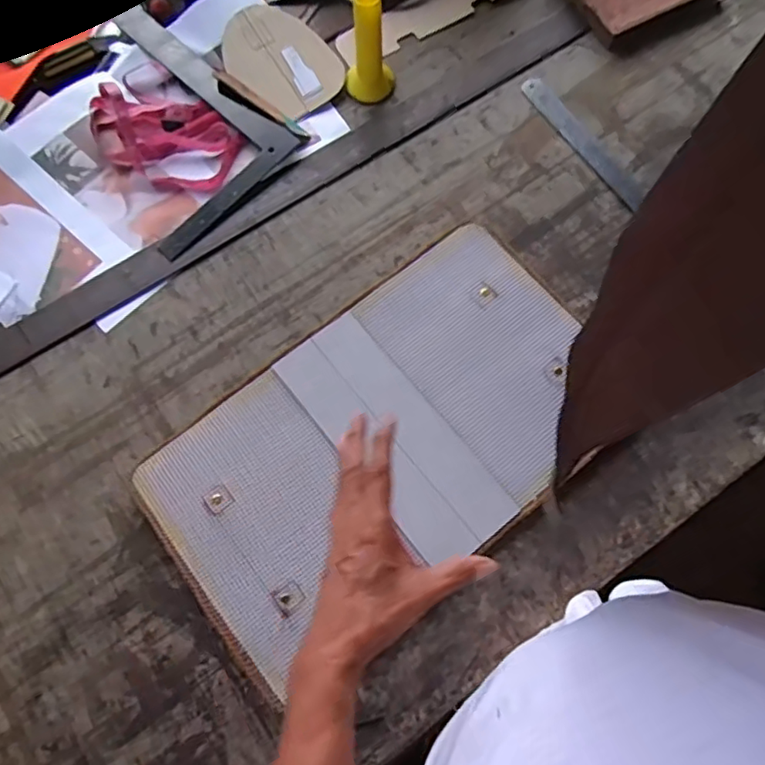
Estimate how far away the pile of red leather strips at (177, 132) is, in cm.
70.9
